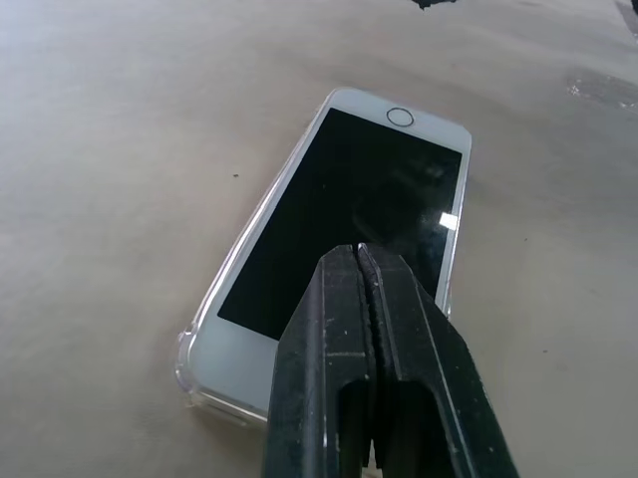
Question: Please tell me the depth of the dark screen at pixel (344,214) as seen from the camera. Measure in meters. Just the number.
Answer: 0.121

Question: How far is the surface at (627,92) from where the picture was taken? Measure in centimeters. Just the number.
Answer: 22.7

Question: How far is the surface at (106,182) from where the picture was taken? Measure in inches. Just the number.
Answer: 4.7

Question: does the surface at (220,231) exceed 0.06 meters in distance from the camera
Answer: Yes.

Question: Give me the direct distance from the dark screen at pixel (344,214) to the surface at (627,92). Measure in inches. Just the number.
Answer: 8.6

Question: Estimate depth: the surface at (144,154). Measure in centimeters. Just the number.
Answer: 12.9

